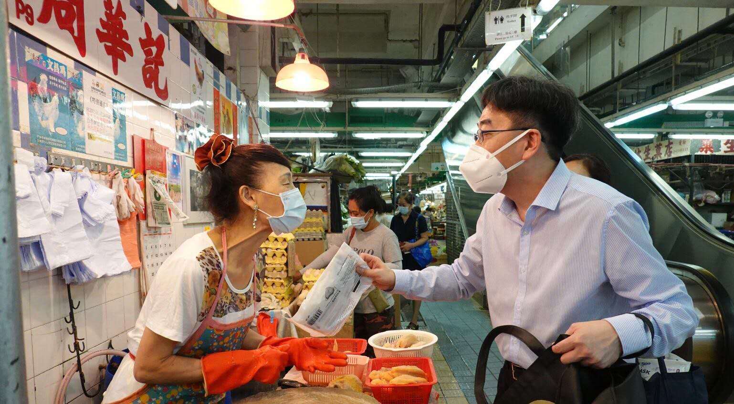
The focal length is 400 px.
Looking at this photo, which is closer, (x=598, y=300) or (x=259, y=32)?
(x=598, y=300)

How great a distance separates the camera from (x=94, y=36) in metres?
2.54

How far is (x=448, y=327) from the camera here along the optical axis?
7043mm

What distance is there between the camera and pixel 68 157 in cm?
224

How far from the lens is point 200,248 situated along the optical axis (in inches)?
69.5

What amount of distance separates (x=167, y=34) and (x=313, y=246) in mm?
3092

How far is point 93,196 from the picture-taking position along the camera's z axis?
2.35 metres

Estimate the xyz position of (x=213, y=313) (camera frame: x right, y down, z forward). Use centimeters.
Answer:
(-66, 48, 175)

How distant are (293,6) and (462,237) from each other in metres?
8.16

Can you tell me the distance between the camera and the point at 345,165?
24.3 ft

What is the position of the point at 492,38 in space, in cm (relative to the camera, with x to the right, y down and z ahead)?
(158, -205, 508)

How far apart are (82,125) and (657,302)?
296 centimetres

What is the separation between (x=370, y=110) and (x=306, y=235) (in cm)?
980

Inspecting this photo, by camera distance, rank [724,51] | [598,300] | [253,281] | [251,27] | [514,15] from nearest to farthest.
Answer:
[598,300], [253,281], [514,15], [251,27], [724,51]

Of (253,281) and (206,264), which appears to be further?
(253,281)

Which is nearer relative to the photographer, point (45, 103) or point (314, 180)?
point (45, 103)

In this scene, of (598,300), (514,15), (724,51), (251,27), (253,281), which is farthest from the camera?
(724,51)

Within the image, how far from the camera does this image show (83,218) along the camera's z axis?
2.30 metres

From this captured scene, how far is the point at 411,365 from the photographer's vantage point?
243 cm

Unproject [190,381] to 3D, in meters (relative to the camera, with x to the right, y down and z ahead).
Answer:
(-0.73, 0.74, 1.67)

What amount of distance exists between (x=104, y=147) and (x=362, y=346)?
2140 millimetres

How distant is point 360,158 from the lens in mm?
20109

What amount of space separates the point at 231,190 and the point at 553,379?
5.26ft
